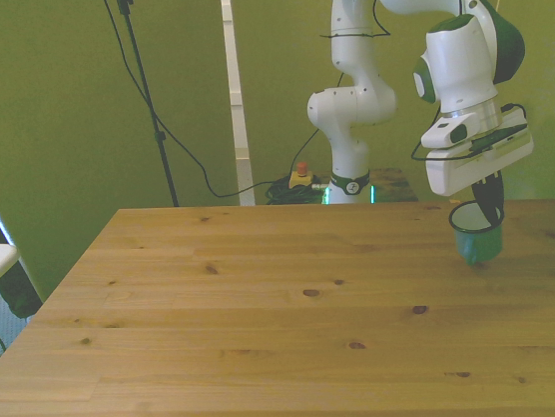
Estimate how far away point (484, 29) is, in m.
0.663
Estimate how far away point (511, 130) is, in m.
0.658
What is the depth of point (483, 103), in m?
0.599
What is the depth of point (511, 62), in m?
0.650
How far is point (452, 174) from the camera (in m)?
0.636
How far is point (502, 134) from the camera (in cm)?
65.4
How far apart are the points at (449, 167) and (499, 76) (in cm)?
19.5
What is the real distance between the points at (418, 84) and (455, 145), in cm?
14.8
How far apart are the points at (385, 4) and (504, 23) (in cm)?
23.9
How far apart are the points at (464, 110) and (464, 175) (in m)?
0.103
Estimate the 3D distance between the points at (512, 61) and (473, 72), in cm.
12.2
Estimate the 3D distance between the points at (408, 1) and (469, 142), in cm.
33.5
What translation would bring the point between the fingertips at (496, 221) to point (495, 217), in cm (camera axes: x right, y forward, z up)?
-1.0, -1.6, 0.7
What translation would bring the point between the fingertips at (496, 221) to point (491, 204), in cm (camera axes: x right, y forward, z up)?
-2.1, -2.4, 2.9
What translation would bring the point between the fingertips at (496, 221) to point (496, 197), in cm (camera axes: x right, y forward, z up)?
-1.3, -2.4, 4.1
